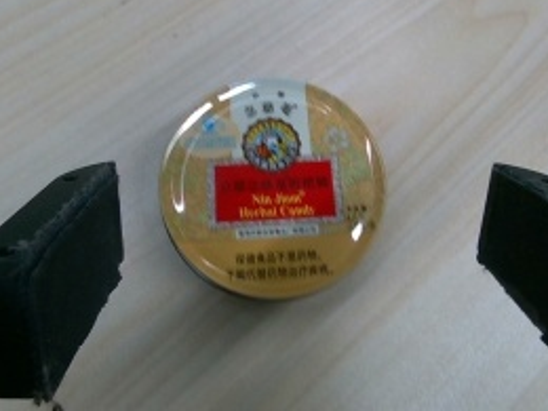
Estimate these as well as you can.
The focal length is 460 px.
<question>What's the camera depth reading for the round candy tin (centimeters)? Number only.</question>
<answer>14.0</answer>
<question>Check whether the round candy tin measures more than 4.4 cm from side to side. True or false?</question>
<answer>True.</answer>
